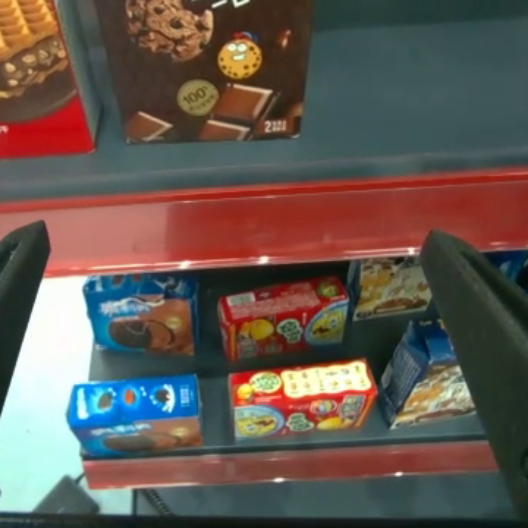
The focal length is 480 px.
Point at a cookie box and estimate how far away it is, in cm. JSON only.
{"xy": [319, 396], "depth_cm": 46.9}
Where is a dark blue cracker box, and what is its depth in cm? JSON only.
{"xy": [132, 417], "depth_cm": 46.0}
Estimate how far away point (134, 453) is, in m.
0.508
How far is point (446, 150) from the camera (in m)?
0.222
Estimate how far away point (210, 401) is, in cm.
53.9
